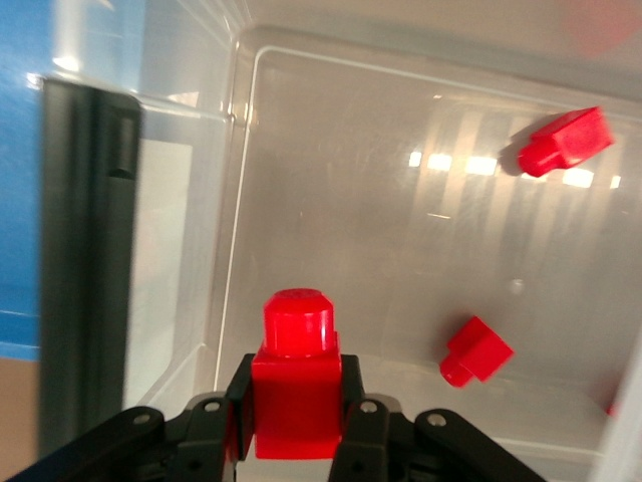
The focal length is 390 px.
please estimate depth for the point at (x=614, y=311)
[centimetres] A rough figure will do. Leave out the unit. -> 35
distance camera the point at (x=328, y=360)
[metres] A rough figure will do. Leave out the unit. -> 0.13
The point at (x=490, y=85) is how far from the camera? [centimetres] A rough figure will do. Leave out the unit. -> 30
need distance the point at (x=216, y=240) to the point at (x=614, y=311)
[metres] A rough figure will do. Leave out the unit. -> 0.36
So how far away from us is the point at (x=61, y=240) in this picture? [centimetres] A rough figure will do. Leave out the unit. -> 14
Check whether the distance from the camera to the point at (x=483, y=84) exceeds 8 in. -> yes
